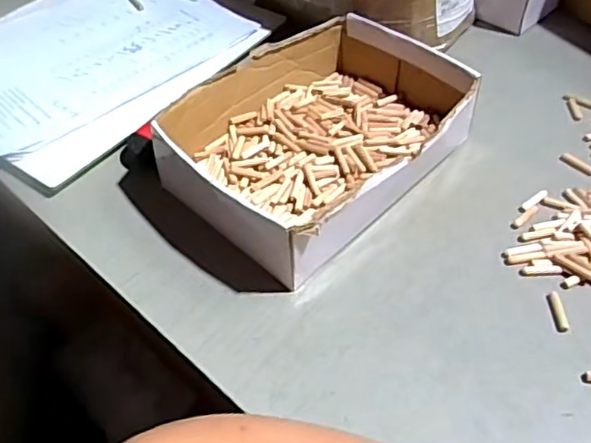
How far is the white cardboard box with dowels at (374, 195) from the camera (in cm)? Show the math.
Edges: (213, 229), (426, 45)
Real size ≈ 23.8 cm
Size in the image = √((426 − 213)² + (229 − 45)²) = 281 px
Focal length ≈ 600 px
Depth = focal length × real size / size in the image = 600 × 23.8 / 281 = 50.8 cm
